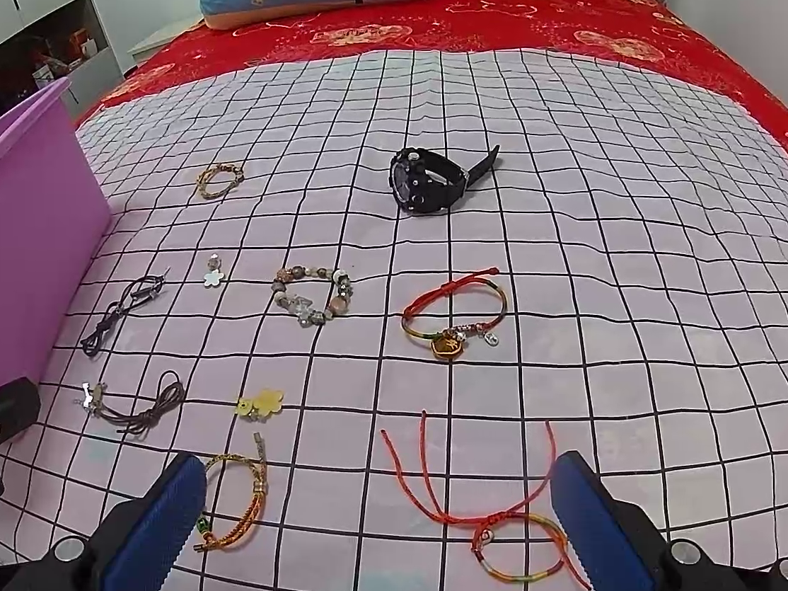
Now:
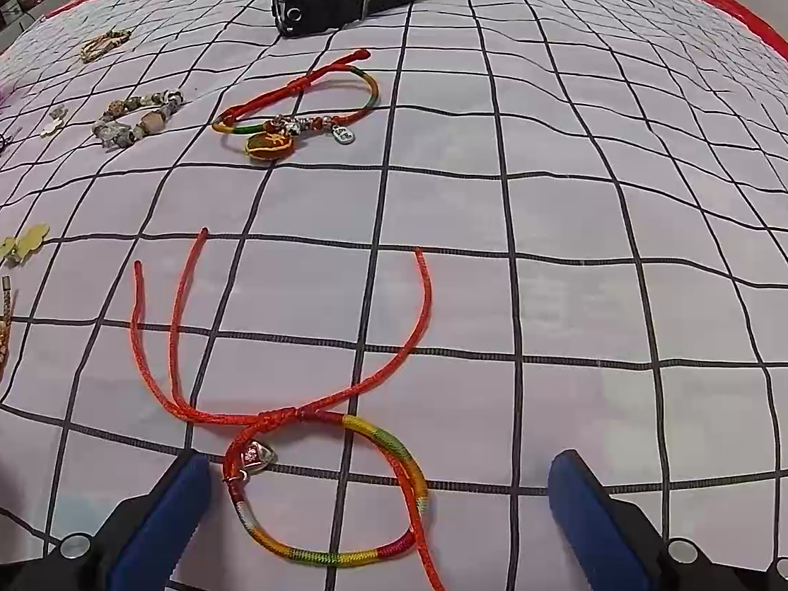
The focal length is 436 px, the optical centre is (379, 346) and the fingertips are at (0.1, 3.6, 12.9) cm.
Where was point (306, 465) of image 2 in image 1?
[508, 538]
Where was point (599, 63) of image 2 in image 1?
[635, 235]
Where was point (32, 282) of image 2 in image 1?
[283, 438]
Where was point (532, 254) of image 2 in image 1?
[601, 416]
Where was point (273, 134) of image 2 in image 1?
[449, 340]
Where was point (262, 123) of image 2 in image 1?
[437, 328]
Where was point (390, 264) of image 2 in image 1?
[533, 430]
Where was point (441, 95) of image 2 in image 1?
[542, 297]
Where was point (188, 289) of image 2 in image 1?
[424, 450]
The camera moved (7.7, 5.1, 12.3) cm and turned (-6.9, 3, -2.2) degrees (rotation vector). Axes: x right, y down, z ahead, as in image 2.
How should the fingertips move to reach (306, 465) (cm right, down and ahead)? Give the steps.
In image 1: (508, 538)
Lens distortion: too large to triangulate
Depth ≈ 11.0 cm
Right of the camera = (x - centre x) · depth / focal length = (306 - 379) · 11.0 / 436 = -1.8 cm
Down from the camera = (y - centre y) · depth / focal length = (465 - 346) · 11.0 / 436 = 3.0 cm
Offset = (right, down, depth) - fingertips = (-1.8, 3.0, 11.0) - (0.1, 3.6, 12.9) = (-1.9, -0.6, -1.9) cm
Is that point where the fingertips would close? maybe
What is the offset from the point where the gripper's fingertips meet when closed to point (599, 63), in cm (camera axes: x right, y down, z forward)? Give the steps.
In image 1: (635, 235)
Lens distortion: too large to triangulate
Depth ≈ 20.7 cm
Right of the camera ≈ 14.0 cm
Down from the camera ≈ -18.0 cm
Offset = (right, down, depth) - fingertips = (14.0, -18.0, 20.7) - (0.1, 3.6, 12.9) = (13.9, -21.6, 7.8) cm
Is that point where the fingertips would close? no
